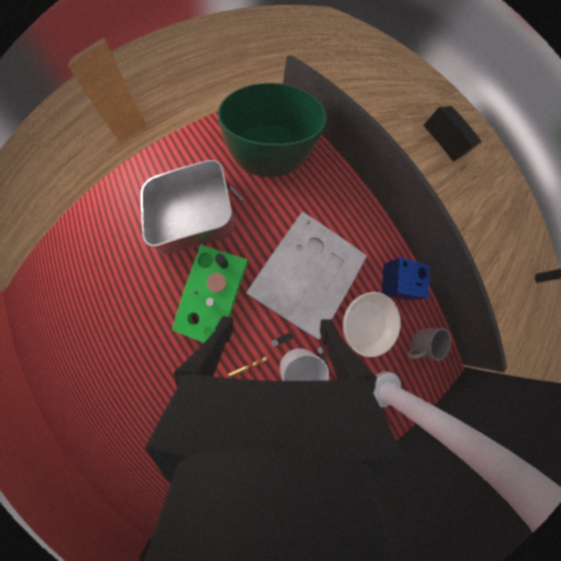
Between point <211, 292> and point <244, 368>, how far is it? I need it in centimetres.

About 17.0 centimetres.

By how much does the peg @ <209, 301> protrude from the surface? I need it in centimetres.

About 1.8 centimetres.

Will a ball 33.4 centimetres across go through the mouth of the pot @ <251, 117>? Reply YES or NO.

NO.

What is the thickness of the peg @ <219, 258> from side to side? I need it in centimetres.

About 1.9 centimetres.

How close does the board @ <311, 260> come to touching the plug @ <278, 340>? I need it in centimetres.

About 1.9 centimetres.

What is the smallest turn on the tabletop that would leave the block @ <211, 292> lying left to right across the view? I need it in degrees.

About 73°.

